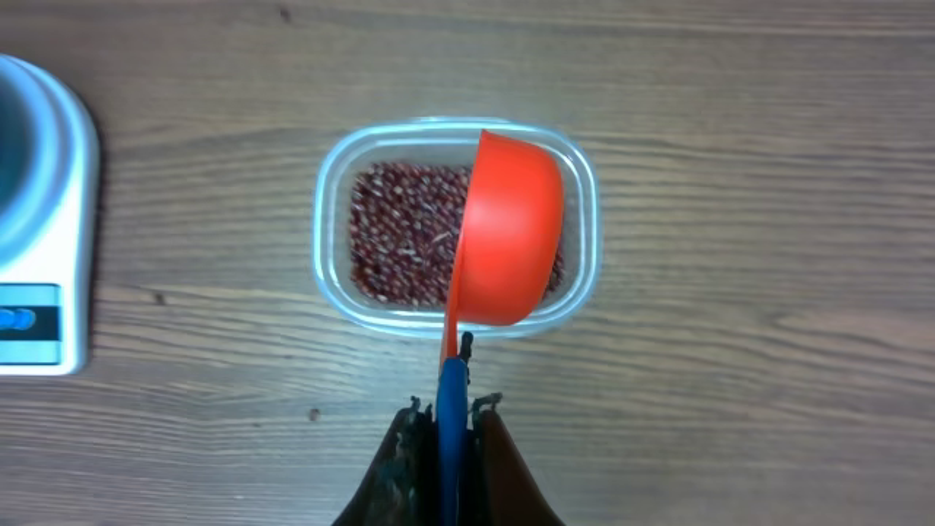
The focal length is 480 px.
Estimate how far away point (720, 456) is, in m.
0.317
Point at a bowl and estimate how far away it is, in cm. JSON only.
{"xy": [436, 139], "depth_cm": 27.3}
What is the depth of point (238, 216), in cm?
34.1
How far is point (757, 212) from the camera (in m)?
0.333
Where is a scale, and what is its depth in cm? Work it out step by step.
Position in the image: (47, 126)
Endpoints: (49, 73), (49, 374)
Size in the image = 374 - 73 = 301 px
Physical size ≈ 20.9 cm
Distance from the camera = focal length × physical size / size in the image = 480 × 20.9 / 301 = 33.3 cm
